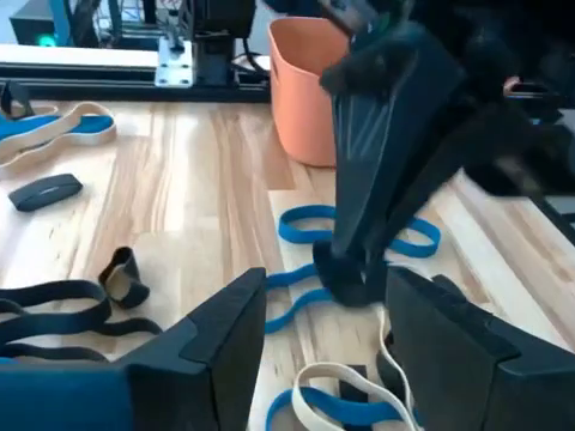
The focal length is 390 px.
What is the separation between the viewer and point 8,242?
0.34m

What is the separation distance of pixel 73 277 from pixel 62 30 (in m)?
1.53

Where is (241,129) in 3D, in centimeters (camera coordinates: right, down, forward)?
(-6.0, -11.2, 51.0)

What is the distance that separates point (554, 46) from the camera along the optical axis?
0.14m

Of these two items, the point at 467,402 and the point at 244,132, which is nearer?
the point at 467,402

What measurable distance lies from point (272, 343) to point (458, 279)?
18.3cm

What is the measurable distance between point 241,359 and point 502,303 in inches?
13.04

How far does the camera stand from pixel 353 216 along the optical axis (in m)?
0.14

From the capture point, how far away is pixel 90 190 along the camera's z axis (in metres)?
0.40

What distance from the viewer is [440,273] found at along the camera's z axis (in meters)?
0.35

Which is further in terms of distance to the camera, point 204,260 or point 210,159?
point 210,159

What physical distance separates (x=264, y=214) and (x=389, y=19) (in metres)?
0.27

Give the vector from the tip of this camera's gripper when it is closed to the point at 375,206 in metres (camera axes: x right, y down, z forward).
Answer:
(0.019, -0.023, 0.029)

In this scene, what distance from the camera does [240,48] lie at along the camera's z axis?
1.805 ft

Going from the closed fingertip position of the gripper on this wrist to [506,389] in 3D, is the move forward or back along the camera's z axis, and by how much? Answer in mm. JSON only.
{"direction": "back", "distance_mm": 54}

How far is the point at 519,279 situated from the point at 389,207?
0.29m

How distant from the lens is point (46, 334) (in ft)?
0.89

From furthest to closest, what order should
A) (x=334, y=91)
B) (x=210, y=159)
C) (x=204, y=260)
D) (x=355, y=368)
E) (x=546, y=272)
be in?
(x=210, y=159) > (x=546, y=272) > (x=204, y=260) > (x=355, y=368) > (x=334, y=91)

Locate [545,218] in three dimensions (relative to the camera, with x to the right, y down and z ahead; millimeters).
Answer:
(295, 3, 433)

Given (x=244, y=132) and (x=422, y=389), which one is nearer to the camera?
(x=422, y=389)

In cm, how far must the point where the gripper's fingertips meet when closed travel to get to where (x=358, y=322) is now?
21.4

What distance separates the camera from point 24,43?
1.89 metres

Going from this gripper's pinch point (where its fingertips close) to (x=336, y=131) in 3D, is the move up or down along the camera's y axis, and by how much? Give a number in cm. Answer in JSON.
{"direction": "up", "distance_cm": 5.6}

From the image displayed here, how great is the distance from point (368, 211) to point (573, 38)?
0.10 meters

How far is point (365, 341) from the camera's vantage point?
0.29 metres

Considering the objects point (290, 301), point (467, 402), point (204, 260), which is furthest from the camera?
point (204, 260)

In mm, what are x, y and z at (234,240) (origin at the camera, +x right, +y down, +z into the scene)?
(-49, 23, 362)
